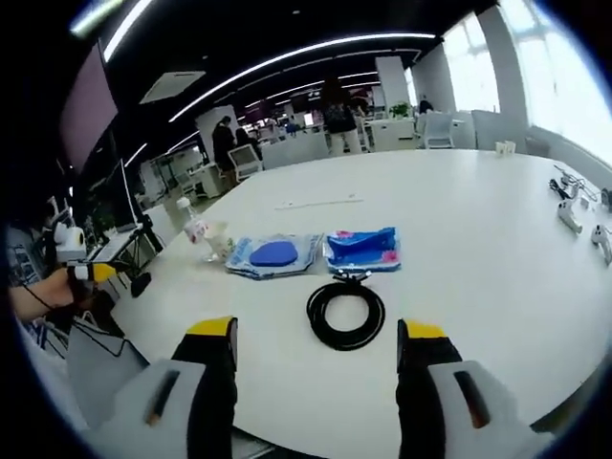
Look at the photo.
distance from camera to the white desk at column 478, row 239	12 inches
the surface at column 351, row 246 observed depth	14 inches
the white desk at column 478, row 239 to the surface at column 356, row 397 straight line	14 inches
measured distance the surface at column 317, row 150 to the surface at column 426, row 109	90 inches
the surface at column 426, row 109 depth (from camera)	88 inches
depth of the surface at column 302, row 156	49 inches
distance camera to the surface at column 356, row 397	7 inches
3D distance between the surface at column 351, row 246 and the surface at column 372, row 350	8 inches
